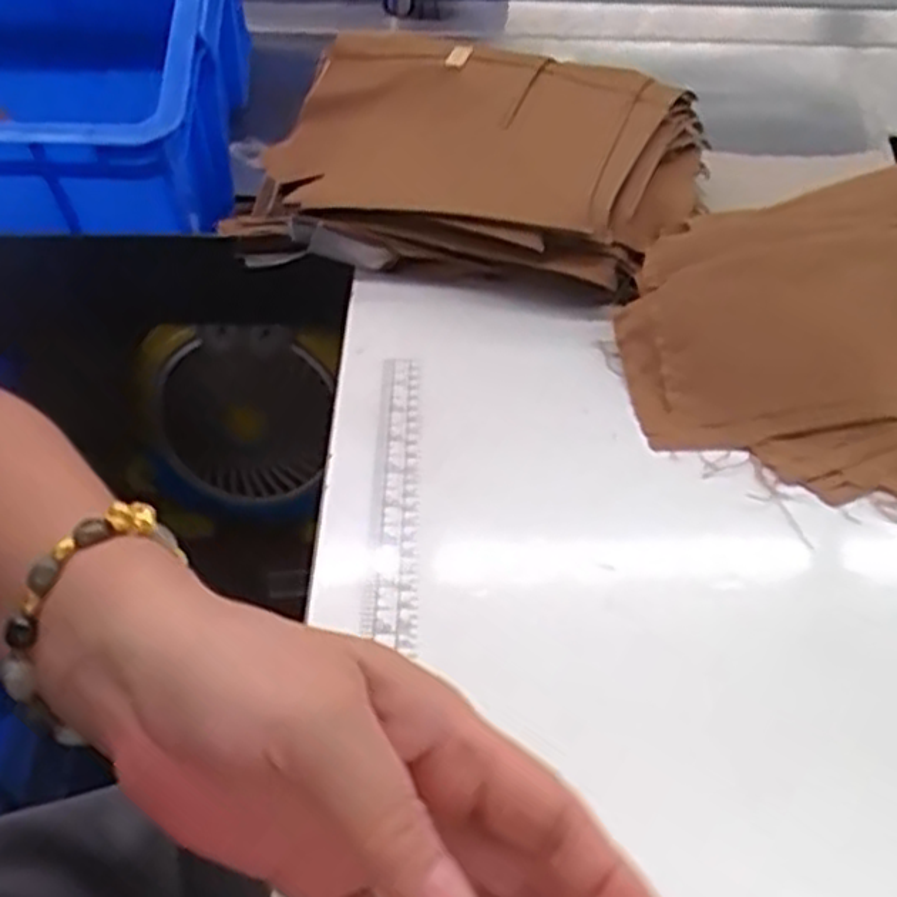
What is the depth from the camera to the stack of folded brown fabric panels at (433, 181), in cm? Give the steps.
Edges: (274, 144), (697, 214)
Physical size parallel to the image plane ~ 29.8 cm
Size in pixels = sqrt((697 - 274)**2 + (214 - 144)**2) = 429 px
Focal length ~ 930 px
Depth = focal length * physical size / size in pixels = 930 * 29.8 / 429 = 64.6 cm
